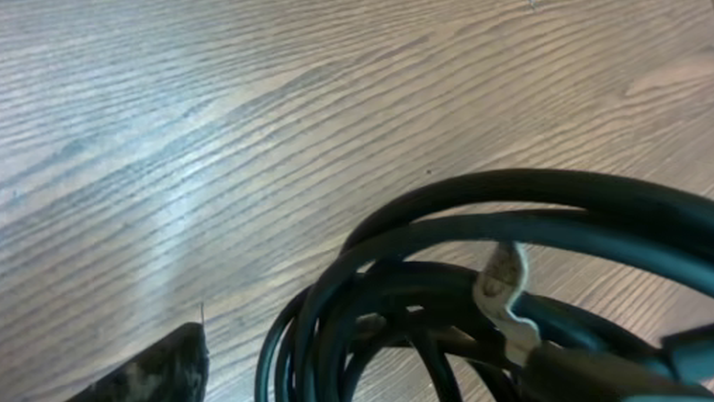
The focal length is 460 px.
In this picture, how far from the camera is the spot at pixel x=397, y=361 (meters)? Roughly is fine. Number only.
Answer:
0.35
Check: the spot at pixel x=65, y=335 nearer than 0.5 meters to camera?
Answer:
yes
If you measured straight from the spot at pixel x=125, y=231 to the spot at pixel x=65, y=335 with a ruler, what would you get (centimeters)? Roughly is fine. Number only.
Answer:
6
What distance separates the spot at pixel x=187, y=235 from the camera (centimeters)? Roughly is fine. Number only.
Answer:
29
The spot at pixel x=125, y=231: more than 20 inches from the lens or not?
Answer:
no
